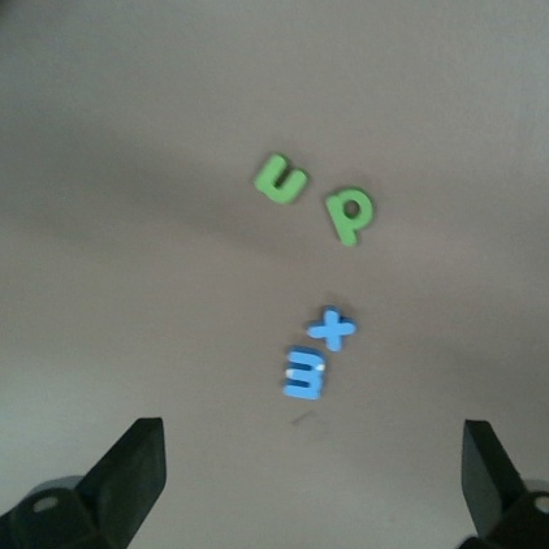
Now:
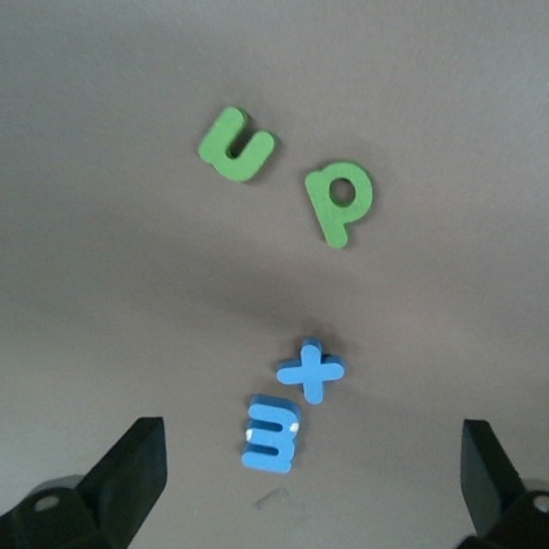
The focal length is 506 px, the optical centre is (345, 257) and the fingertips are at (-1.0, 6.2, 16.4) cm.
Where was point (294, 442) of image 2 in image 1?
[322, 378]
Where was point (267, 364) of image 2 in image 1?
[300, 324]
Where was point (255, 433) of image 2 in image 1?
[293, 372]
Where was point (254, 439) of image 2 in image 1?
[292, 376]
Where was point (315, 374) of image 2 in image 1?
[335, 330]
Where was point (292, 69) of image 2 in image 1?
[316, 128]
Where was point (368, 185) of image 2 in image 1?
[369, 204]
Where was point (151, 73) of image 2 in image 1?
[221, 131]
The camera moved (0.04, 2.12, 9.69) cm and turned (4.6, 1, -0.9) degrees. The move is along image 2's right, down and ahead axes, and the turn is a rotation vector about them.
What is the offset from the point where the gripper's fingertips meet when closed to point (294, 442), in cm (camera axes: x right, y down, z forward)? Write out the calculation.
Same point in image 1: (322, 378)
Lens distortion: small, but there's too little parallax to triangulate reliably
Estimated depth ≈ 23.7 cm
Right of the camera = (x - centre x) · depth / focal length = (294 - 345) · 23.7 / 506 = -2.4 cm
Down from the camera = (y - centre y) · depth / focal length = (442 - 257) · 23.7 / 506 = 8.7 cm
Offset = (right, down, depth) - fingertips = (-2.4, 8.7, 23.7) - (-1.0, 6.2, 16.4) = (-1.4, 2.5, 7.3) cm
Is that point where the fingertips would close? no
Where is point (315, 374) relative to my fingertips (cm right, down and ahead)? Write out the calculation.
Same point in image 1: (335, 330)
Lens distortion: small
With the camera's turn undone = (335, 330) rotated by (-4.6, -1, 0.9) degrees = (324, 372)
Parallax in x = 324 - 315 = 9 px, too small to triangulate
Estimated depth ≈ 22.2 cm
Right of the camera = (x - centre x) · depth / focal length = (315 - 345) · 22.2 / 506 = -1.3 cm
Down from the camera = (y - centre y) · depth / focal length = (374 - 257) · 22.2 / 506 = 5.1 cm
Offset = (right, down, depth) - fingertips = (-1.3, 5.1, 22.2) - (-1.0, 6.2, 16.4) = (-0.3, -1.1, 5.8) cm
Is that point where the fingertips would close? no
